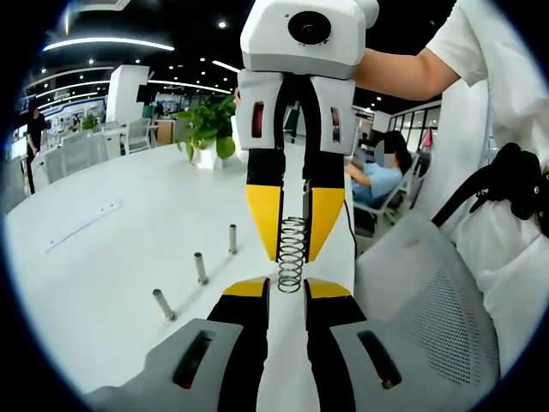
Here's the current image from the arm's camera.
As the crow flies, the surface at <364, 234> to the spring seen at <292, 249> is 1.2 metres.
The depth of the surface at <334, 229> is 0.4 metres.
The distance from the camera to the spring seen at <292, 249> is 0.1 metres.
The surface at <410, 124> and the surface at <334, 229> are 5.2 metres apart.
